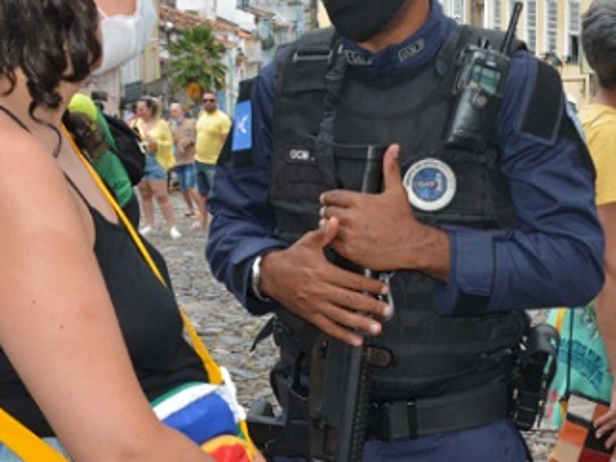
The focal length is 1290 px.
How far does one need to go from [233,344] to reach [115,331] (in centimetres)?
728

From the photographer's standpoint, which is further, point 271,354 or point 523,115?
point 271,354

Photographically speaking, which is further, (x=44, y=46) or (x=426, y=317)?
(x=426, y=317)

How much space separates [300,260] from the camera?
8.93ft

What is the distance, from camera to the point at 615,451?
400cm

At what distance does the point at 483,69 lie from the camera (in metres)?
2.79

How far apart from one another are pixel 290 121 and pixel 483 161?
49 centimetres

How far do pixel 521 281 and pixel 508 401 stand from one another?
1.10 feet

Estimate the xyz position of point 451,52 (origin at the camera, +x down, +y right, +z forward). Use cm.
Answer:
(-41, 33, 293)

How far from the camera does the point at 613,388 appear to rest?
3.96 m

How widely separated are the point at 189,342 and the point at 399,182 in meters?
0.62

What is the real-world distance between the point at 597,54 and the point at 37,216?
267 cm

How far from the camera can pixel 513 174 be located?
286cm

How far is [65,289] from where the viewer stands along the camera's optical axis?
1.86m

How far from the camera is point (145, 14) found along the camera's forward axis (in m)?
2.50

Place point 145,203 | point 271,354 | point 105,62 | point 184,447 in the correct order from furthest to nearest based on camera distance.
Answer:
point 145,203, point 271,354, point 105,62, point 184,447

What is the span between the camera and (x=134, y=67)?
214 ft

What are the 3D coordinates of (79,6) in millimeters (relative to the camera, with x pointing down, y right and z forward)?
(-349, -355, 2043)

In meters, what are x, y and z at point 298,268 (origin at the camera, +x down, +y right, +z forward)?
(0.08, -0.02, 2.72)

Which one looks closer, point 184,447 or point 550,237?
point 184,447

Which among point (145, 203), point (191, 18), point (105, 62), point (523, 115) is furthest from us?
point (191, 18)

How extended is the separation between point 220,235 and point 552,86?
3.02 feet

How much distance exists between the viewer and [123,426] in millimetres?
1900
